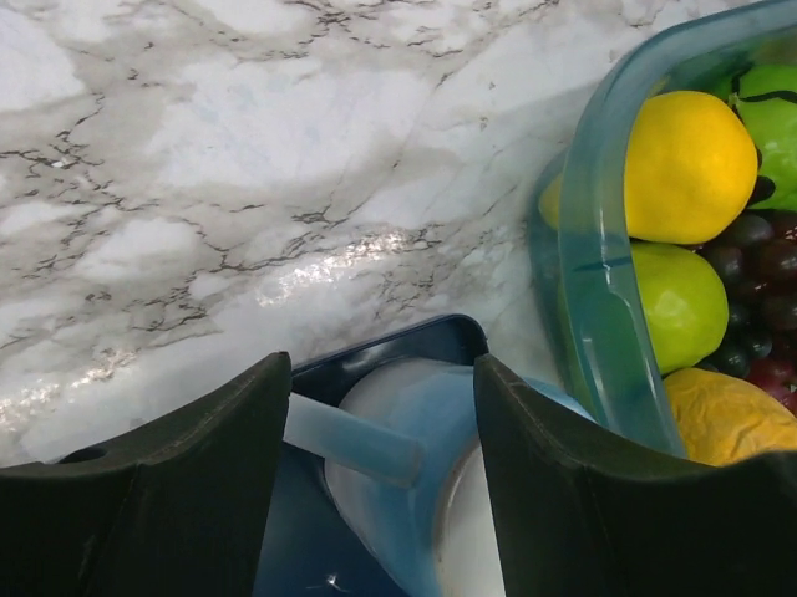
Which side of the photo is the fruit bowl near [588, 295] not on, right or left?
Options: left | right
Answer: left
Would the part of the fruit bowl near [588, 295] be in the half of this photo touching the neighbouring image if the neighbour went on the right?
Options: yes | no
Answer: yes
